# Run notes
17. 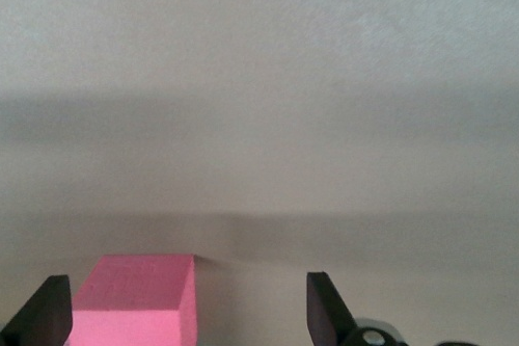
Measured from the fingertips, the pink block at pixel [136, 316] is 47 millimeters away.
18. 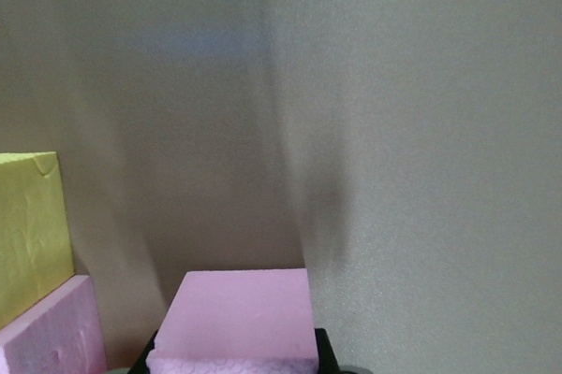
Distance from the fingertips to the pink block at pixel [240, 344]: 43 millimeters.
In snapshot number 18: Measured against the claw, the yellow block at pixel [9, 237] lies left.
